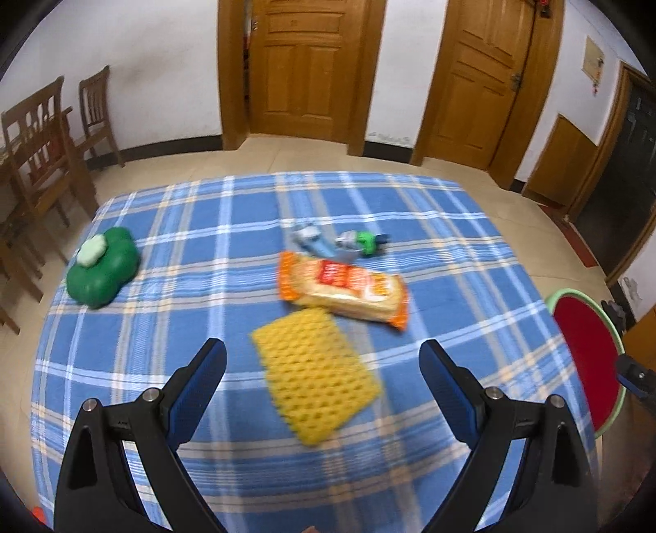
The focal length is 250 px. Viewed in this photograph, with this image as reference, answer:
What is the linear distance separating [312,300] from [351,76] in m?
1.765

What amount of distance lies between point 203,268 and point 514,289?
0.317 metres

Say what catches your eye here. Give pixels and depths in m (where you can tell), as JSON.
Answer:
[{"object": "yellow foam net", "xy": [315, 373]}, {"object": "checked bench", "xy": [471, 262], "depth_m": 0.237}, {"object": "orange snack wrapper", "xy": [342, 287], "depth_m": 0.175}]

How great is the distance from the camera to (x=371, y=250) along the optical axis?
8.66 inches

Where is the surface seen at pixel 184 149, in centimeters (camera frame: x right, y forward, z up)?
(-106.4, 153.0, 92.4)

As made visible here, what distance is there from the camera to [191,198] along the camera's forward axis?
27.1cm

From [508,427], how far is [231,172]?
160.0cm

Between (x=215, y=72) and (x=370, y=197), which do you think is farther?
(x=215, y=72)

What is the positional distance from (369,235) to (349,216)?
57 mm

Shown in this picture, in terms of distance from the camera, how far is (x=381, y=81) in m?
1.189

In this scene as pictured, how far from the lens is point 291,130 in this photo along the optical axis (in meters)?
1.725

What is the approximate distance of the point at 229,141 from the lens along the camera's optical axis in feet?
5.026

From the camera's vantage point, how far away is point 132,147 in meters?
1.427

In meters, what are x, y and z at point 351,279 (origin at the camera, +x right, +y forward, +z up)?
(0.020, 0.181, -0.006)

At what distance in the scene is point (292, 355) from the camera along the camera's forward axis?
143 mm

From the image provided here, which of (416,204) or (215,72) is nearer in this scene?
(416,204)

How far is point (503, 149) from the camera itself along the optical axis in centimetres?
157.7

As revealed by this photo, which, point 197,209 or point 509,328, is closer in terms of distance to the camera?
point 509,328
